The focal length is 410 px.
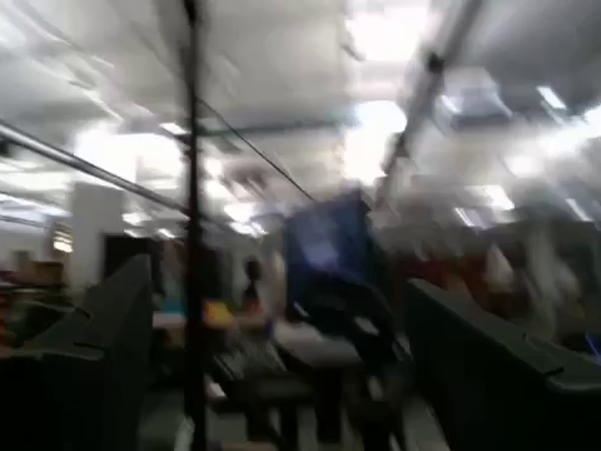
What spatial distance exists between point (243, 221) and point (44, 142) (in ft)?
6.629

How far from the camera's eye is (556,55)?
3.012m

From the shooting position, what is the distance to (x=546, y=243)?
12.371 feet

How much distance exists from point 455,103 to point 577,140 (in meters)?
1.253

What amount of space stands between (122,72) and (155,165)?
137.0 centimetres

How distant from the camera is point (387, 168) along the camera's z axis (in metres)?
4.289

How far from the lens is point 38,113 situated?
10.649 ft

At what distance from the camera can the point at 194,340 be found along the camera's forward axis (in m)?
0.838

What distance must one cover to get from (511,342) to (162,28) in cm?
298.9

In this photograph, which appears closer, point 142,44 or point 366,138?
point 142,44

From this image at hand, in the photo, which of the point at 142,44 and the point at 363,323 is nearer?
the point at 363,323

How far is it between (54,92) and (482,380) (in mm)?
3722

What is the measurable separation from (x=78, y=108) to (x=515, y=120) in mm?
3939

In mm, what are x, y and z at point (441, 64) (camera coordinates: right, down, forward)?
(1035, -1191, 3078)

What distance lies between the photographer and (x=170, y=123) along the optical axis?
357.1 cm

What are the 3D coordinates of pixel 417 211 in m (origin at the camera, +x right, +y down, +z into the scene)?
(1.148, -0.142, 4.113)

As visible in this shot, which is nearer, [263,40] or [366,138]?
[263,40]

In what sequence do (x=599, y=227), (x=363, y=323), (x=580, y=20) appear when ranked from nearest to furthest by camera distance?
1. (x=363, y=323)
2. (x=580, y=20)
3. (x=599, y=227)

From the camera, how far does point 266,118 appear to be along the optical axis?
11.933ft

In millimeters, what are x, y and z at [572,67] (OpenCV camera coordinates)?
(2008, -1174, 3139)

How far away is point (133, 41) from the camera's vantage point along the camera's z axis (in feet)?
8.763

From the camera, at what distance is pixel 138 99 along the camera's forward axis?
3.254m

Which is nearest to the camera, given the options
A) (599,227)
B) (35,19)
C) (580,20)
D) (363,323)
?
(363,323)
